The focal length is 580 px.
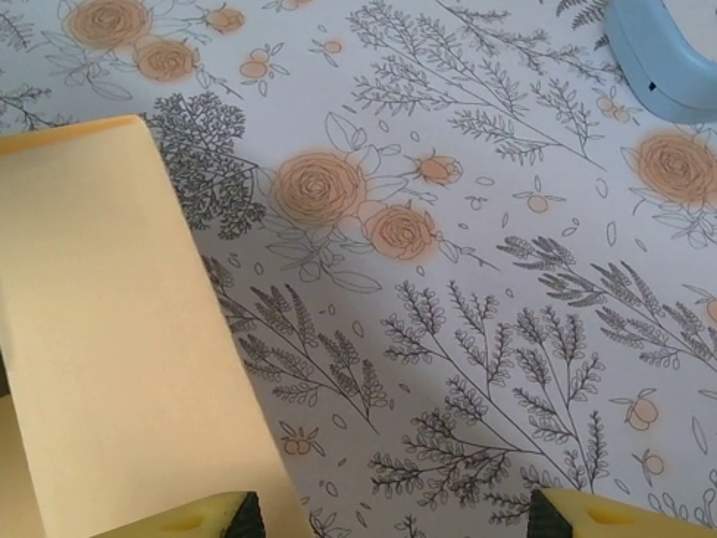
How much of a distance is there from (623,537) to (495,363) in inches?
5.97

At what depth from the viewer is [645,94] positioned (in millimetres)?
284

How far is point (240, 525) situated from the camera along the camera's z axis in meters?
0.079

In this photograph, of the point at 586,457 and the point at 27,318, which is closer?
the point at 27,318

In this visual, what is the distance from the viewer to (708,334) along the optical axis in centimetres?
22.8

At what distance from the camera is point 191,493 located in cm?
10.0

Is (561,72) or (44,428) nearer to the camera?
(44,428)

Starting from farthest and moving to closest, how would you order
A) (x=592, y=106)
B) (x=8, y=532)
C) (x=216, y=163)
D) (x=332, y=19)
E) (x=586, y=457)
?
(x=332, y=19) → (x=592, y=106) → (x=216, y=163) → (x=586, y=457) → (x=8, y=532)

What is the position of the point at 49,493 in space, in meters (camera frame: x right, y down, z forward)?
(-0.054, 0.039, 0.100)

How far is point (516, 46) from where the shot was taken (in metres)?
0.307

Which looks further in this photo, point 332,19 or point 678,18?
point 332,19

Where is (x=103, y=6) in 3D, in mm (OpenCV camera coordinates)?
(-130, -134, 306)

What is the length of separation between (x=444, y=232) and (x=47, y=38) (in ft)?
0.713

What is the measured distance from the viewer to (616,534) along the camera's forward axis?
69 mm

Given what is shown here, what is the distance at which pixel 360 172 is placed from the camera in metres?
0.261

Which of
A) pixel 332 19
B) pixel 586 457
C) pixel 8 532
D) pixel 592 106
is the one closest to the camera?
pixel 8 532

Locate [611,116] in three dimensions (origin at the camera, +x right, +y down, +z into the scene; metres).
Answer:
(0.128, -0.076, 0.285)

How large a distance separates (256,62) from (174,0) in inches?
2.46

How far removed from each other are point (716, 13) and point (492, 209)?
0.154 meters

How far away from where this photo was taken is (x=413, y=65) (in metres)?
0.296

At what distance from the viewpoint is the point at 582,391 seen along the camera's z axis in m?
0.214

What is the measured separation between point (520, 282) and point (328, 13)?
0.180 m

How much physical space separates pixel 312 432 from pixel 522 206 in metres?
0.135
